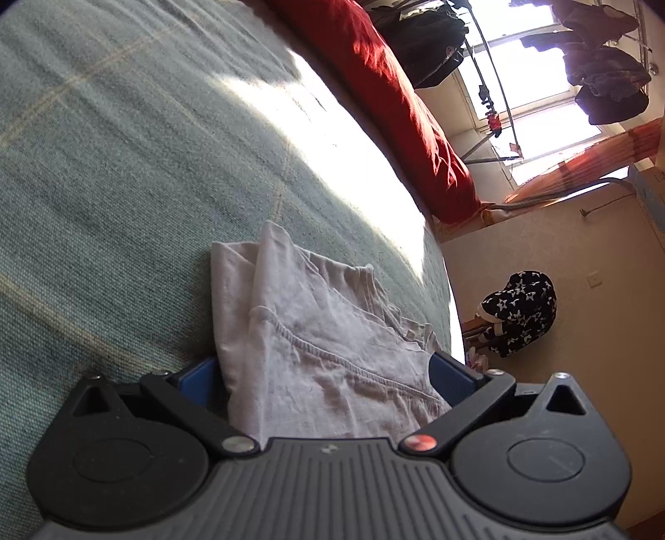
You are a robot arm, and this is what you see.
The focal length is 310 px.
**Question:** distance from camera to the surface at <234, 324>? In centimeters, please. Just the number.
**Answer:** 13.7

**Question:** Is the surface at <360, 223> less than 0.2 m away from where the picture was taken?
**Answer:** no

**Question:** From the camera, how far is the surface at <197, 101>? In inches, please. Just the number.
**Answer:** 6.7

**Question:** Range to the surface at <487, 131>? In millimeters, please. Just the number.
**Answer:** 2325

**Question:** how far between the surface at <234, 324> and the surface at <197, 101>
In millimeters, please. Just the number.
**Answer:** 152

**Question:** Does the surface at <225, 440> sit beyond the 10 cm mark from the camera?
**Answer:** no

